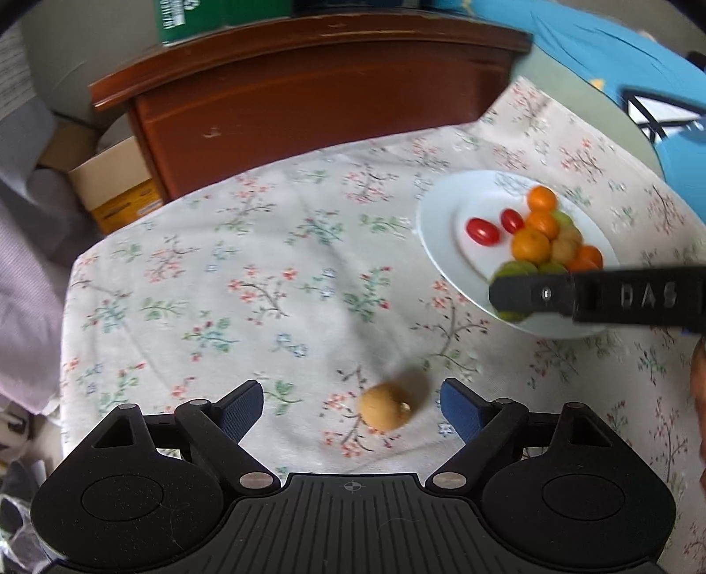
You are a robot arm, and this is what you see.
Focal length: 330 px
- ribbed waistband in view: NO
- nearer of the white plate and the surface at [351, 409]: surface at [351, 409]
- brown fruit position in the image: [385, 412]
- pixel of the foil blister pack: No foil blister pack visible
